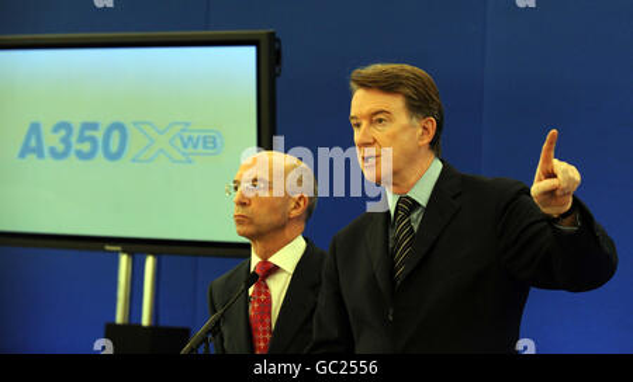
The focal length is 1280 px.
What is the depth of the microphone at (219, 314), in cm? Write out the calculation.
Edges: (256, 276), (184, 354)
Physical span parallel to the image plane ≈ 21.9 cm
Span in the image = sqrt((256 - 184)^2 + (354 - 276)^2) = 106 px
Depth = focal length * physical span / span in the image = 1280 * 21.9 / 106 = 264.5 cm
